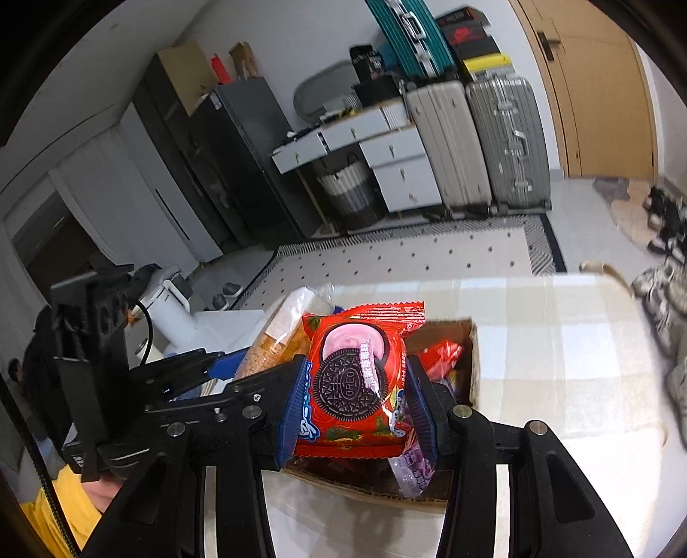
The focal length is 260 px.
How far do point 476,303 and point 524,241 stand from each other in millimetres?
1064

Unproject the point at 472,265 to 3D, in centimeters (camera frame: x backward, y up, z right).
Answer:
(-117.6, 15.0, 56.7)

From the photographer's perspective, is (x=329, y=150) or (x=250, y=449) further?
(x=329, y=150)

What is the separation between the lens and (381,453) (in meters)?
0.09

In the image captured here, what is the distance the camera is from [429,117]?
1.13 metres

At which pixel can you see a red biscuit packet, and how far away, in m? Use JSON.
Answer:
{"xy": [358, 378], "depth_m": 0.108}

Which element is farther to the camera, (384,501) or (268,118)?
(268,118)

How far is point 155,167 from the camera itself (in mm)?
2213

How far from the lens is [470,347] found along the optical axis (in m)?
0.23

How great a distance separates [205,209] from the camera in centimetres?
248.1

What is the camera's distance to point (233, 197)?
7.090 feet

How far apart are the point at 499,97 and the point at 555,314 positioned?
1.25 m

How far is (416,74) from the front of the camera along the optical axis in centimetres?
102.6

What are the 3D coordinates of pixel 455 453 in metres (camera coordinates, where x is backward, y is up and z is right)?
(-0.063, -0.046, 0.029)

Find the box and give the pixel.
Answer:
[472, 360]

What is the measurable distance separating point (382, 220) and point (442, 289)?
155.3 centimetres

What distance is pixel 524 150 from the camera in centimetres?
101.6

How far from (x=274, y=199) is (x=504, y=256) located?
1695mm

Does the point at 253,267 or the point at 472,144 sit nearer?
the point at 472,144

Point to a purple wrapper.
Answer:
(409, 468)
